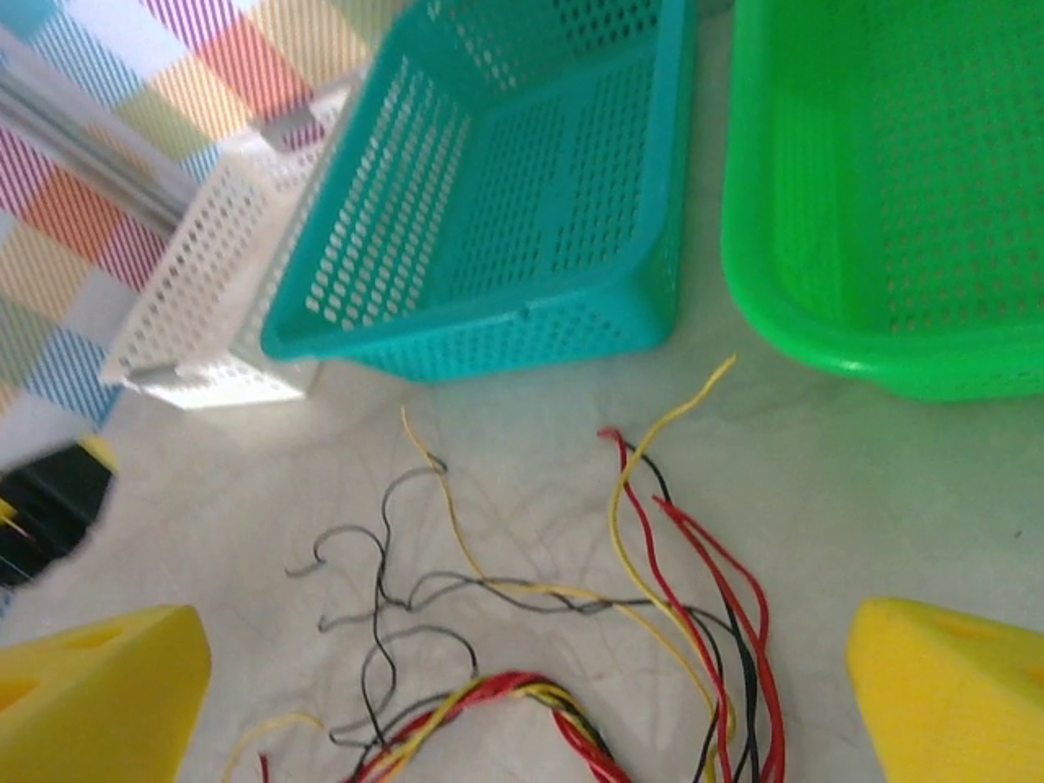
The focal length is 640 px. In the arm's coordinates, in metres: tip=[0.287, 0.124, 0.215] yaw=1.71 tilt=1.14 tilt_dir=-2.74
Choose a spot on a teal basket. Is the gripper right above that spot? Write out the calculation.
Teal basket: pixel (490, 310)
Spot straight below the gripper: (801, 759)
Gap right in the image ≈ -0.069 m
Gap up in the image ≈ 0.171 m
Image right, in the arm's axes = (cos(yaw), sin(yaw)) = (cos(1.71), sin(1.71)) = (-0.139, 0.990)
Image up, in the arm's axes = (-sin(yaw), cos(yaw)) = (-0.990, -0.139)
Move = gap right × image right + gap up × image up = -0.069 × (-0.139, 0.990) + 0.171 × (-0.990, -0.139) = (-0.160, -0.092) m
Target = tip + move = (0.287, 0.124) + (-0.160, -0.092) = (0.127, 0.032) m
Distance to move = √((-0.160)² + (-0.092)²) = 0.185 m
Lined up (within 0.02 m)? 0.185 ≥ 0.02, so no
